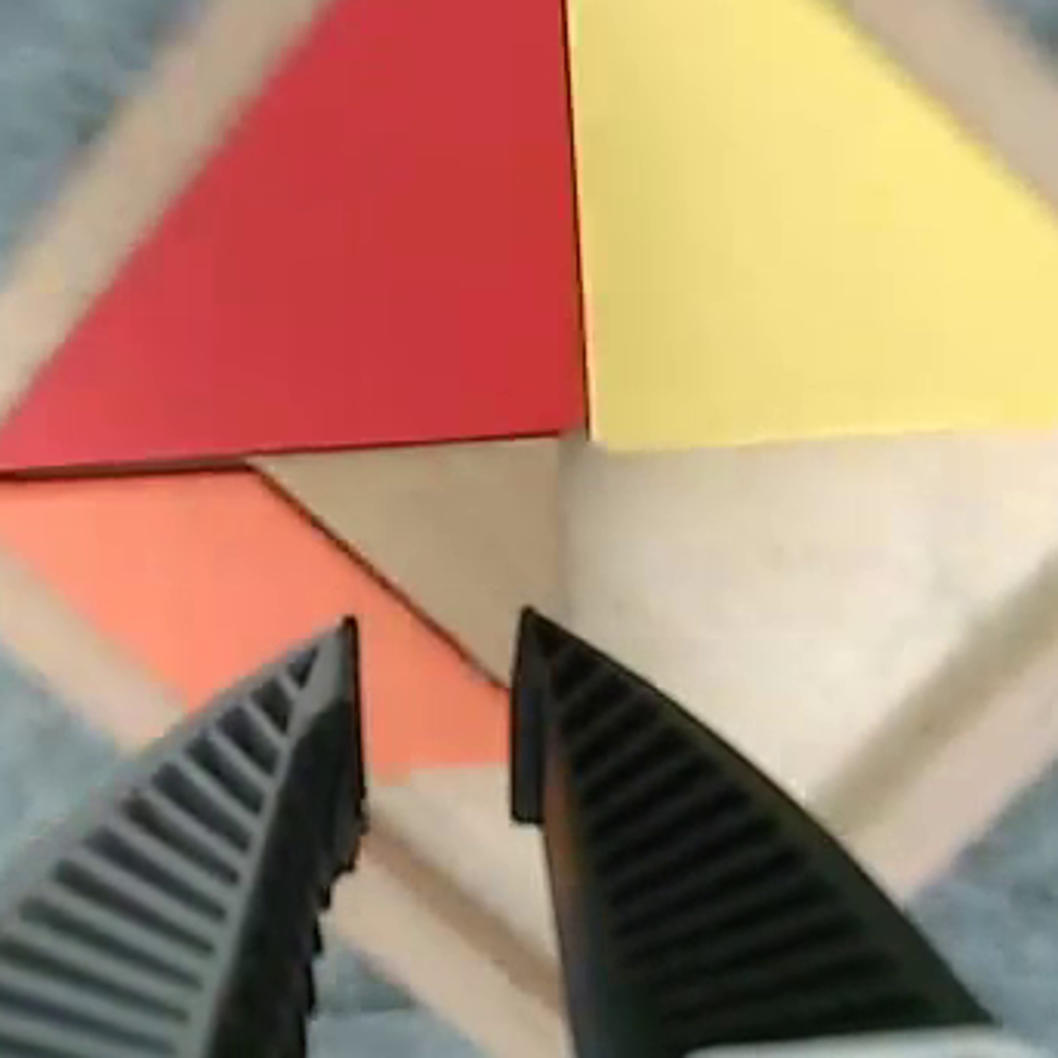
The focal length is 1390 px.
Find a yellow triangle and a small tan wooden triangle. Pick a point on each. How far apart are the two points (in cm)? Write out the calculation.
Yellow triangle: pixel (812, 260), depth ≈ 14.6 cm
Small tan wooden triangle: pixel (458, 522), depth ≈ 15.5 cm
Gap across the image ≈ 4.7 cm
Depth gap = 15.5 − 14.6 = 0.9 cm
Total distance = √(gap across the image² + depth gap²) = √(4.7² + 0.9²) = 4.8 cm
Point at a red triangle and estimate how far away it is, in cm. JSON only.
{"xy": [356, 282], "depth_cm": 14.9}
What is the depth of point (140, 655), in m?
0.16
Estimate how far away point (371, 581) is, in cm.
15.8
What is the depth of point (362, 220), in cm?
14.8
